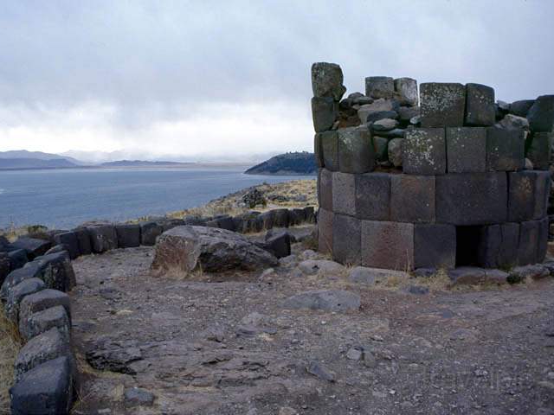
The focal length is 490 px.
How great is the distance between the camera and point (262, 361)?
4.81 metres

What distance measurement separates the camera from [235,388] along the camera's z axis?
14.2ft

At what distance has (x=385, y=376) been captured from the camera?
456 centimetres

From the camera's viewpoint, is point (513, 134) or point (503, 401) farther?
point (513, 134)

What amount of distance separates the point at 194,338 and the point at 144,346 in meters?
0.57

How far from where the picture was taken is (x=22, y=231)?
13728 mm

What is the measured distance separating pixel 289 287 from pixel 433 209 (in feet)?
8.83

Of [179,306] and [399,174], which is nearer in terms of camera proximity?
[179,306]

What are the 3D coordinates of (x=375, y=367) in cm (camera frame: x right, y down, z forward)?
(96, 157, 474)

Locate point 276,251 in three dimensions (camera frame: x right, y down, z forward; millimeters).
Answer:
(-8, 888, 9884)

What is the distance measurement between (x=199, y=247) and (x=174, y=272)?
664mm

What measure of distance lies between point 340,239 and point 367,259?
0.74 m

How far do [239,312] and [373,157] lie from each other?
12.5ft

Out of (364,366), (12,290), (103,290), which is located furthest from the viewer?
(103,290)

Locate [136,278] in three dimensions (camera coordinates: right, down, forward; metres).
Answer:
(-2.47, 1.26, 8.61)

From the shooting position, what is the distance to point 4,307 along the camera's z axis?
237 inches

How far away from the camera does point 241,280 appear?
838 cm

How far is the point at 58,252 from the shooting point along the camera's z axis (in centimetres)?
777

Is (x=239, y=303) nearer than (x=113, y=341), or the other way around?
(x=113, y=341)

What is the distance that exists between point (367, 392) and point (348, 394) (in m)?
0.17

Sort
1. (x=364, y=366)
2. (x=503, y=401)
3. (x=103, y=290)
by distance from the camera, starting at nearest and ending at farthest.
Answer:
1. (x=503, y=401)
2. (x=364, y=366)
3. (x=103, y=290)

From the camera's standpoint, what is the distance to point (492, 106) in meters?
8.04

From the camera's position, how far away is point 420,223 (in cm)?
809
